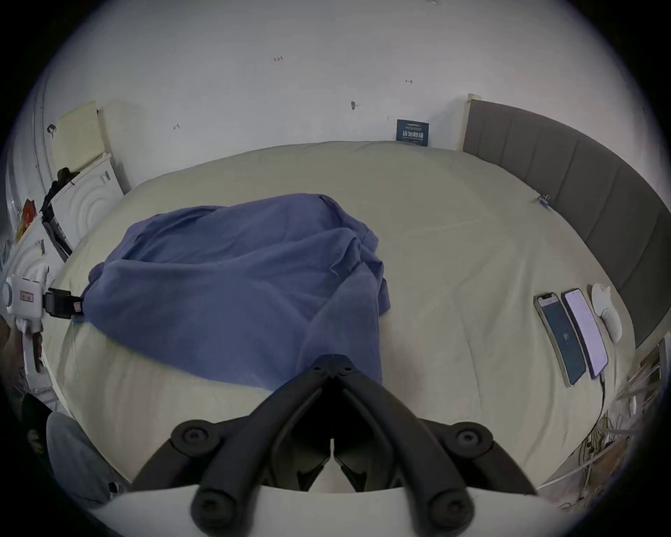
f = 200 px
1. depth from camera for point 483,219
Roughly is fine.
12 in
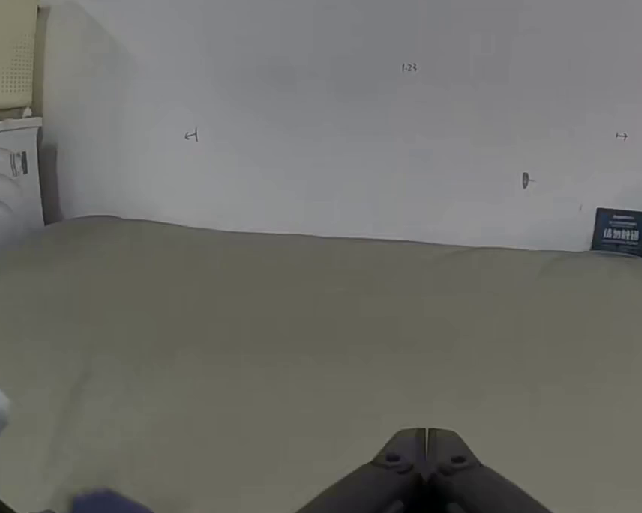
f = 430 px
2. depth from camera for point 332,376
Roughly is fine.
20 in
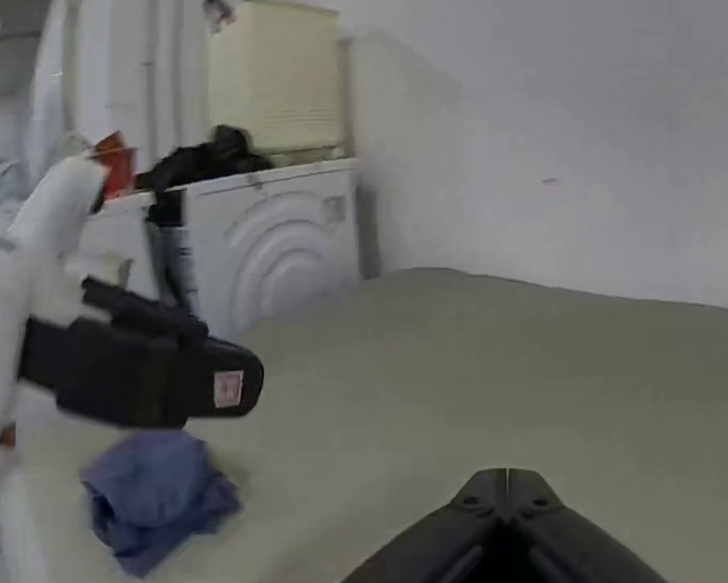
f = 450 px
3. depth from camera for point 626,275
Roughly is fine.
30 in
